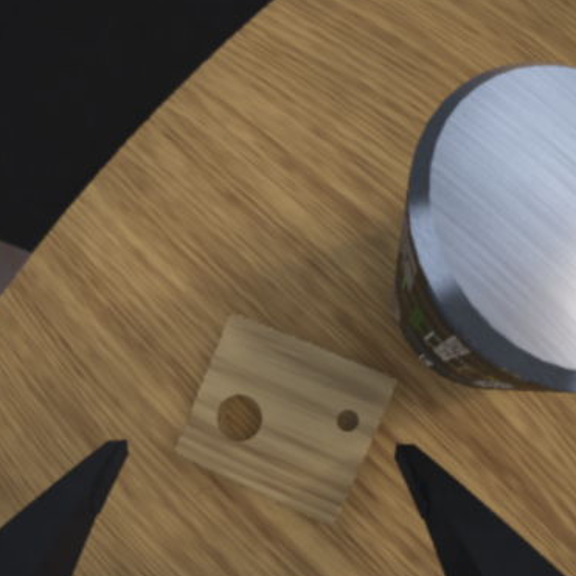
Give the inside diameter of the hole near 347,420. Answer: 0.3 inches.
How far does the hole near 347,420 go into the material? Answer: 0.3 inches.
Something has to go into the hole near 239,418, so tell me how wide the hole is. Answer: 0.7 inches.
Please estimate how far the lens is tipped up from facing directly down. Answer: 15°.
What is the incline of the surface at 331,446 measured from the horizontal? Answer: 0°.
